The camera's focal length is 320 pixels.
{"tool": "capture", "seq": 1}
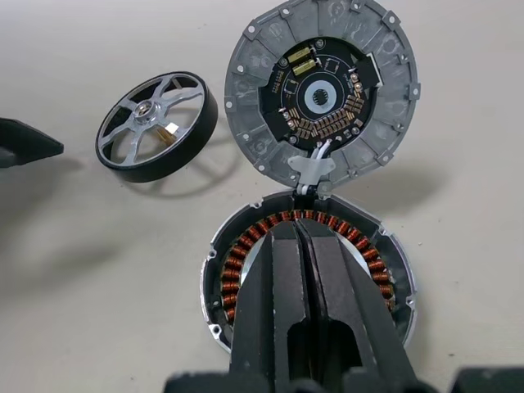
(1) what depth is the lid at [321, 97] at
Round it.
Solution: About 0.16 m
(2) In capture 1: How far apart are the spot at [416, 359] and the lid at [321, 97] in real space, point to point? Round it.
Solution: About 0.13 m
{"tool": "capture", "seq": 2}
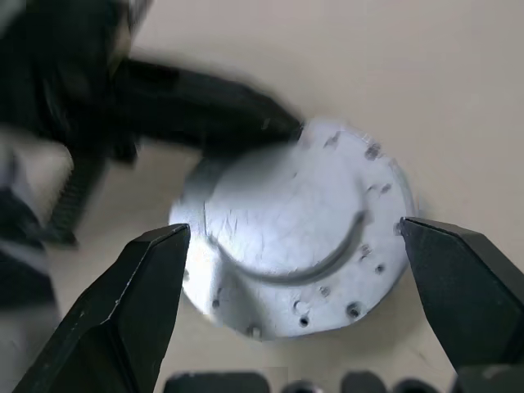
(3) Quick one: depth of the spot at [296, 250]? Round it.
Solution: About 0.12 m
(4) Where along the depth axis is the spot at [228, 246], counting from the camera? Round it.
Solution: About 0.12 m
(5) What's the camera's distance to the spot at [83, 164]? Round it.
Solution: About 0.12 m
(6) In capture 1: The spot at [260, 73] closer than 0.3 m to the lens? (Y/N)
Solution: Y
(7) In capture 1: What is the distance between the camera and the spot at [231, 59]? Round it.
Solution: About 0.15 m
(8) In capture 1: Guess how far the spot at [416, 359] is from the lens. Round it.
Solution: About 0.15 m
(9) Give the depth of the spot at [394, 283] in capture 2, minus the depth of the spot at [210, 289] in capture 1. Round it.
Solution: -0.04 m
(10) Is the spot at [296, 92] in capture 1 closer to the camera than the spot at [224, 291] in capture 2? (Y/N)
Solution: N
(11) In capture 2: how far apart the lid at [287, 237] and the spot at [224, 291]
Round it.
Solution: About 0.03 m
